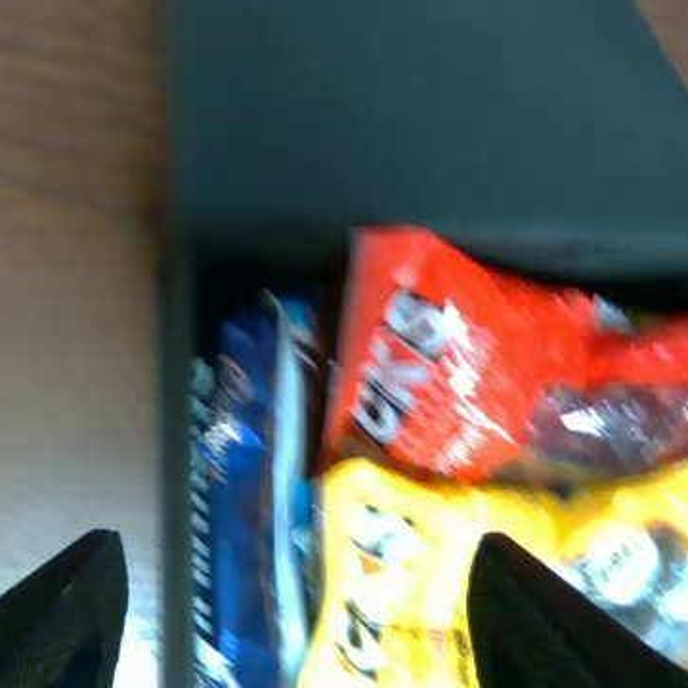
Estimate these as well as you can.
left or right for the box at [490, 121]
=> Easy: right.
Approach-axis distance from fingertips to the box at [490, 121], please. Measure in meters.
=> It's 0.137 m.
